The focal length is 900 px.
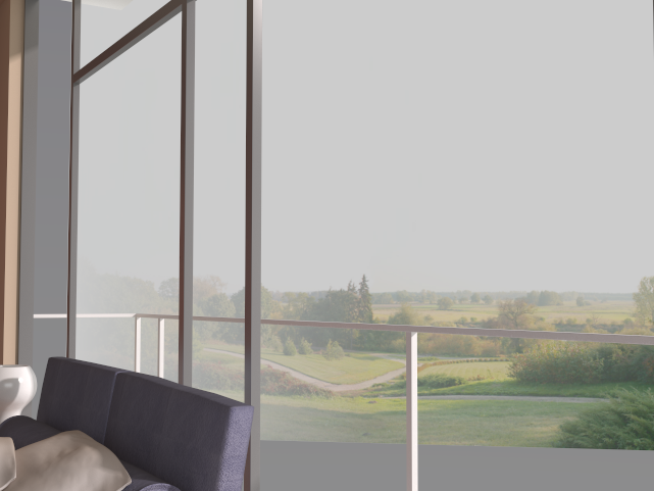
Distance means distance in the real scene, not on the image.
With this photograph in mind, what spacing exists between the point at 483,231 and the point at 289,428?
680 cm

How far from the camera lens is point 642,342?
2.56m

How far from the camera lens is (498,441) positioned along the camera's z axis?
854 inches

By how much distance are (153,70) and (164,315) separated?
18.8m

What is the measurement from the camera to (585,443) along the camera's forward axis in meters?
21.4

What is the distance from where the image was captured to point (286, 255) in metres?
22.7

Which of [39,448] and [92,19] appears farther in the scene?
[92,19]

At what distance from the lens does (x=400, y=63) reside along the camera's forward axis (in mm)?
22558

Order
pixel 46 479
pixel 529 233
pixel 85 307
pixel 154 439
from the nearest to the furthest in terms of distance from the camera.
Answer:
pixel 46 479 < pixel 154 439 < pixel 529 233 < pixel 85 307

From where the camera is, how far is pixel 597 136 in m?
21.8

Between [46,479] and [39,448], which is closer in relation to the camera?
[46,479]

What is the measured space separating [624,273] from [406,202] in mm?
5426

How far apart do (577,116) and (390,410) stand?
27.6 feet

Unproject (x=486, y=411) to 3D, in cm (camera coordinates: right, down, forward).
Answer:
(382, 400, 2178)

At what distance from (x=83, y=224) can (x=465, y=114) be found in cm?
1019

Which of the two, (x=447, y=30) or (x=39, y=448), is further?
(x=447, y=30)

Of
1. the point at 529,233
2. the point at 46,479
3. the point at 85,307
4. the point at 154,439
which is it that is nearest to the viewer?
the point at 46,479

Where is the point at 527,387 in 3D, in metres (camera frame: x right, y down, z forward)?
(4.80, 3.39, 21.67)

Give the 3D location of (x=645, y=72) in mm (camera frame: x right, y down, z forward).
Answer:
(7581, -4107, 21709)

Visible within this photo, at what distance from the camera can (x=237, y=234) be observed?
22.9 meters

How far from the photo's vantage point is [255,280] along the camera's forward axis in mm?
3041

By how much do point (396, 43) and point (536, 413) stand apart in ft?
31.7

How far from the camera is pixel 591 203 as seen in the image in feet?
71.2
